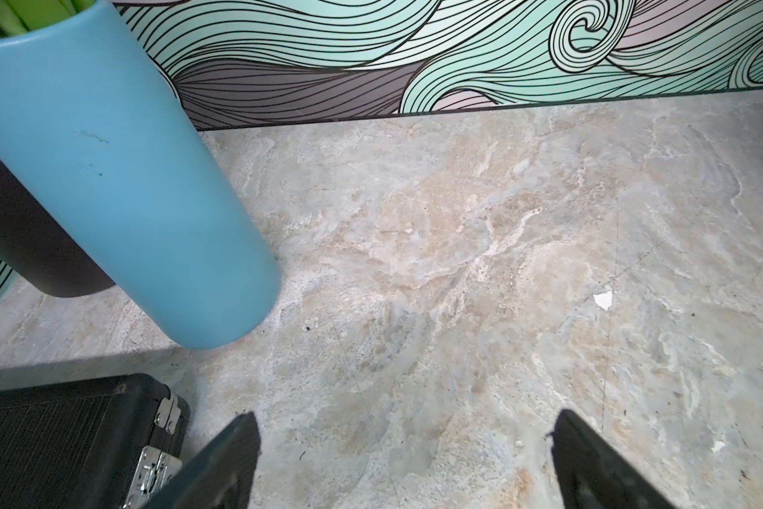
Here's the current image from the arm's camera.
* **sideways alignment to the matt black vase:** 29.3 cm to the left.
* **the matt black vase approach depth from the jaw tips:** 16.7 cm.
